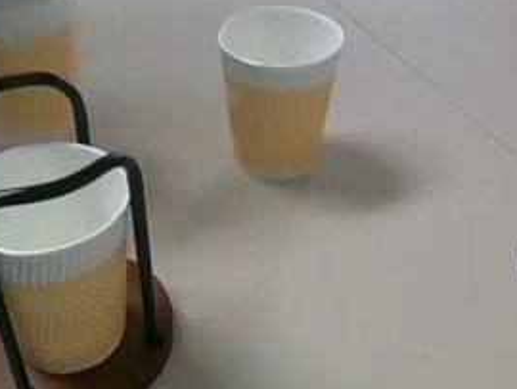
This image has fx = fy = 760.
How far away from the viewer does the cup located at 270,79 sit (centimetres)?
40.5 centimetres.

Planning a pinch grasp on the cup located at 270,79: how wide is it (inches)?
2.3 inches.

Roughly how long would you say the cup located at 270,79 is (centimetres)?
9.9 centimetres.

